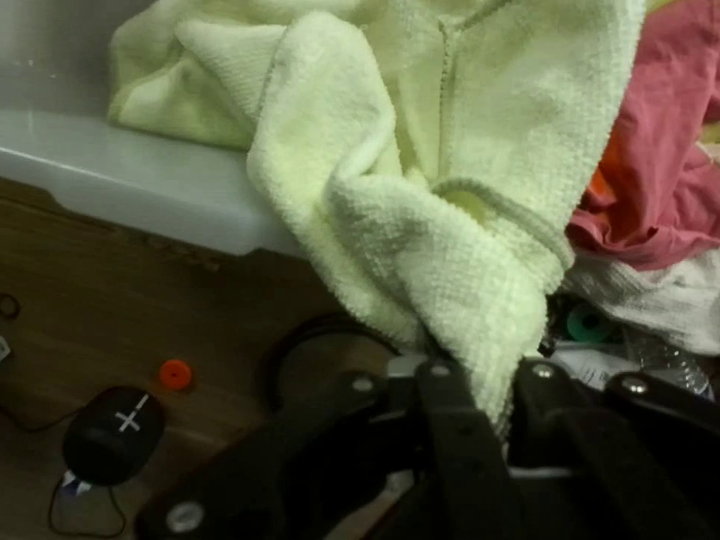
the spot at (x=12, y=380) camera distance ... 69.6 centimeters.
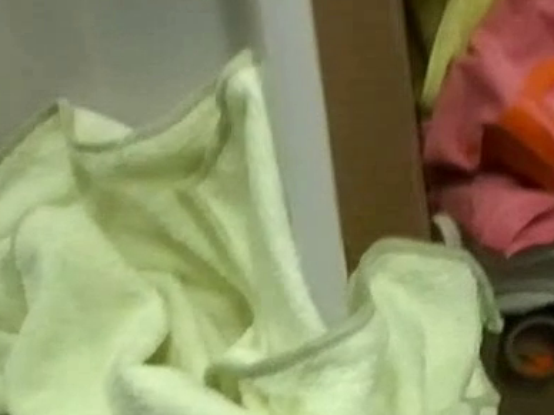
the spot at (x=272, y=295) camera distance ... 33.4 centimeters.
